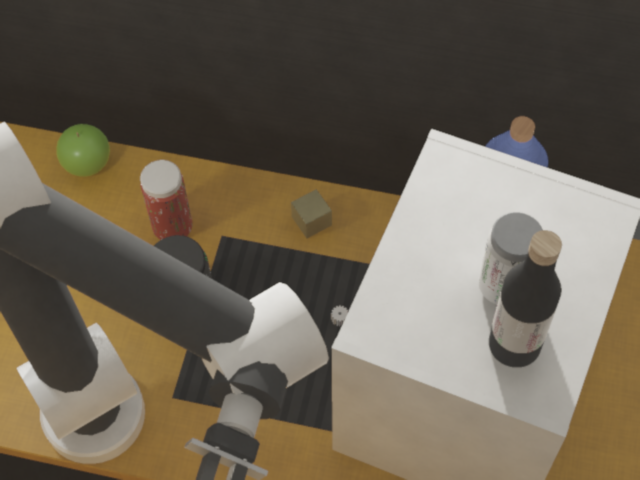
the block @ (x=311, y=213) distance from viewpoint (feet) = 5.8
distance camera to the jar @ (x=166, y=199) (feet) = 5.5
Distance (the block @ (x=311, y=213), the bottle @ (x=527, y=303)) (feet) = 2.1
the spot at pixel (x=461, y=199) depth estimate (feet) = 4.7
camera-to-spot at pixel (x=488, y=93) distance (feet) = 6.6
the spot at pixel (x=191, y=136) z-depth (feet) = 7.7
